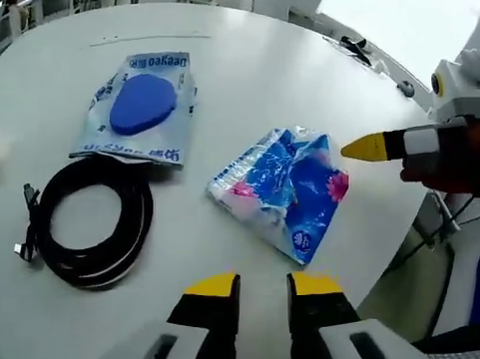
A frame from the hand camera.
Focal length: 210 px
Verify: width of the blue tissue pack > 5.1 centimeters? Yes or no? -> Yes.
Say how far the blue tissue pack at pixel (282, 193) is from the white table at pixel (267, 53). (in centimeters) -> 43.5
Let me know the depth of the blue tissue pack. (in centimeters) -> 15.7
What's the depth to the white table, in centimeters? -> 44.7
